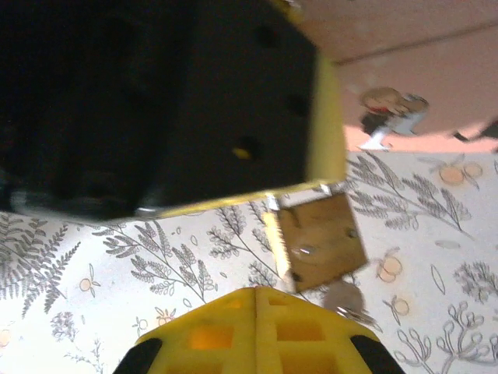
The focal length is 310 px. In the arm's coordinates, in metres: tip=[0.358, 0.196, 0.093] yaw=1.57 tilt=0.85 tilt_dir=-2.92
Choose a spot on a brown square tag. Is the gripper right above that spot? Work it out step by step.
Brown square tag: pixel (323, 241)
Where the gripper would land: (290, 305)
Offset right in the image ≈ 0.023 m
Offset up in the image ≈ 0.017 m
Image right, in the arm's axes = (cos(yaw), sin(yaw)) = (cos(1.57), sin(1.57)) = (0.001, 1.000)
Image up, in the arm's axes = (-sin(yaw), cos(yaw)) = (-1.000, 0.001)
Move = offset right × image right + offset up × image up = 0.023 × (0.001, 1.000) + 0.017 × (-1.000, 0.001) = (-0.017, 0.023) m
Goal = tip + move = (0.358, 0.196) + (-0.017, 0.023) = (0.341, 0.219) m
Length of the move = √((-0.017)² + 0.023²) = 0.029 m
Lined up (within 0.02 m)? 0.029 ≥ 0.02, so no
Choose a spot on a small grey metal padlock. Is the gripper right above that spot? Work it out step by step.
Small grey metal padlock: pixel (343, 297)
Where the gripper would land: (290, 305)
Offset right in the image ≈ 0.027 m
Offset up in the image ≈ 0.001 m
Image right, in the arm's axes = (cos(yaw), sin(yaw)) = (cos(1.57), sin(1.57)) = (0.001, 1.000)
Image up, in the arm's axes = (-sin(yaw), cos(yaw)) = (-1.000, 0.001)
Move = offset right × image right + offset up × image up = 0.027 × (0.001, 1.000) + 0.001 × (-1.000, 0.001) = (-0.001, 0.027) m
Goal = tip + move = (0.358, 0.196) + (-0.001, 0.027) = (0.357, 0.223) m
Length of the move = √((-0.001)² + 0.027²) = 0.027 m
Lined up (within 0.02 m)? 0.027 ≥ 0.02, so no
